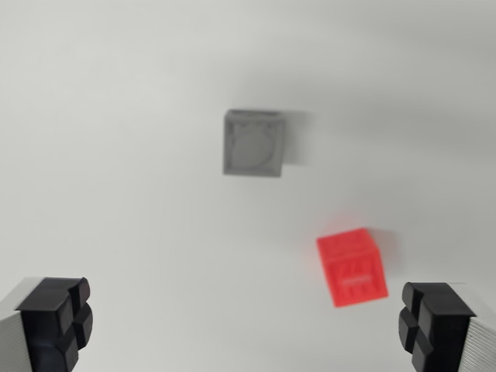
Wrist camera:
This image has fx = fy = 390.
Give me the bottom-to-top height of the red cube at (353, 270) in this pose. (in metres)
I'd say 0.054 meters.
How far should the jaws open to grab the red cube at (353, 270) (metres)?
That'd be about 0.055 meters.
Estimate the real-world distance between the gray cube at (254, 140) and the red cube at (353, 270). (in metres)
~0.159 meters
